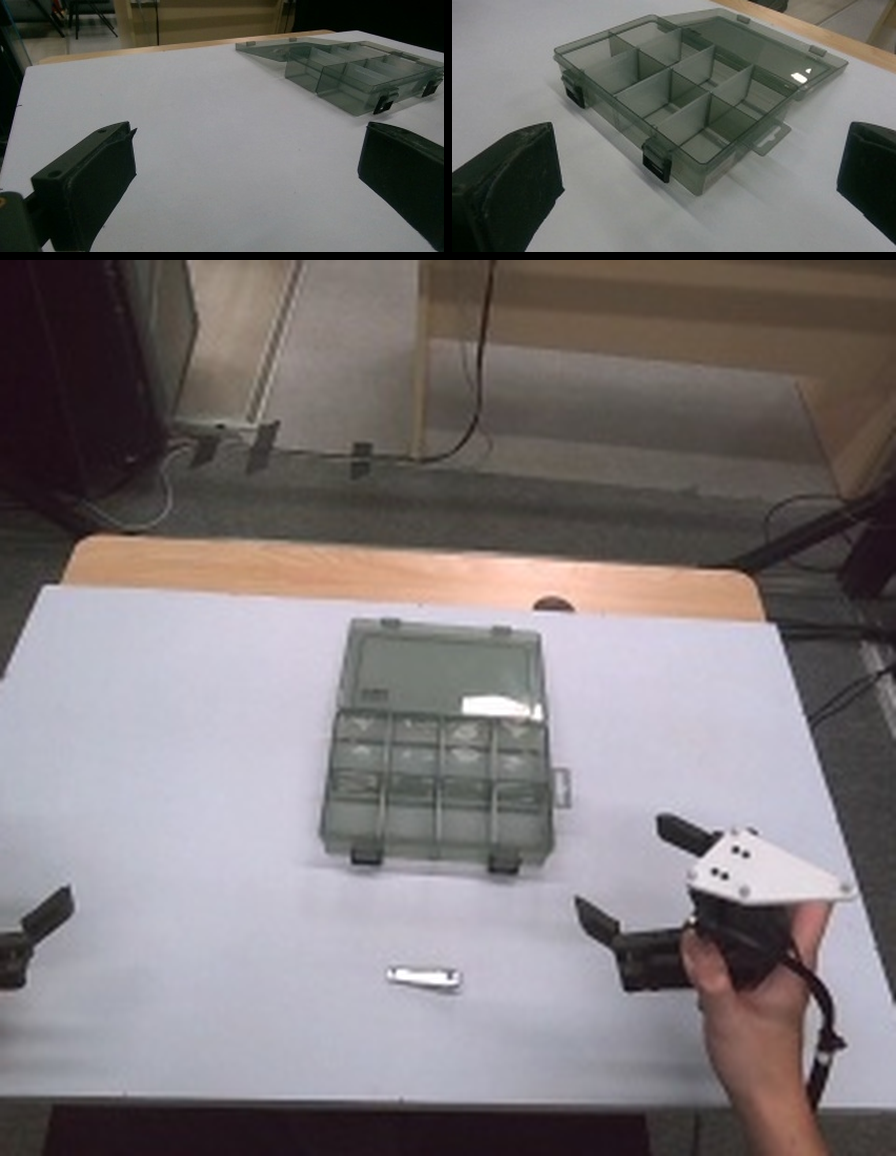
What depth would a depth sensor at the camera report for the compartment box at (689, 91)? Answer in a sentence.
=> The compartment box at (689, 91) has a depth from the camera of 260 millimetres.
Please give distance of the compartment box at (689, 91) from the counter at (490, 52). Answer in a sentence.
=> The distance from the compartment box at (689, 91) to the counter at (490, 52) is 261 millimetres.
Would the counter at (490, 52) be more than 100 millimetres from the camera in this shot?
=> Yes
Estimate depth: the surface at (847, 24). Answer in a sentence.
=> Along the camera's viewing axis, the surface at (847, 24) is 2061 millimetres out.
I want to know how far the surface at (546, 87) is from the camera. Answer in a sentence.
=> The picture puts the surface at (546, 87) at a depth of 306 millimetres.
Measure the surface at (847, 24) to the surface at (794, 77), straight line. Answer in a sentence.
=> A straight line from the surface at (847, 24) to the surface at (794, 77) would be 2162 millimetres long.
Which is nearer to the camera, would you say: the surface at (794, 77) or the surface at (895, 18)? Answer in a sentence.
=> Of the surface at (794, 77) and the surface at (895, 18), the shallower in depth is the surface at (794, 77).
